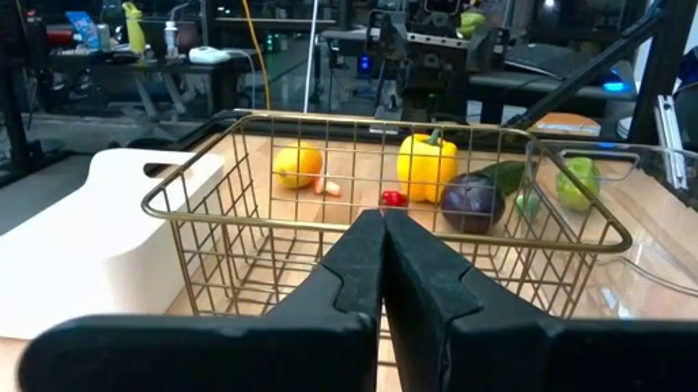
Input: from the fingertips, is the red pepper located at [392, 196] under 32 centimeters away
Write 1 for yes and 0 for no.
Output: 0
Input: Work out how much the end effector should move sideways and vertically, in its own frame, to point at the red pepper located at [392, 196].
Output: right by 4.5 centimeters, then down by 17.0 centimeters
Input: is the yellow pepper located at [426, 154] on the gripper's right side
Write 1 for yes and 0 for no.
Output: 1
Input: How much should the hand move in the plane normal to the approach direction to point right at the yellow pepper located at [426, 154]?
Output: right by 8.4 centimeters, then down by 12.3 centimeters
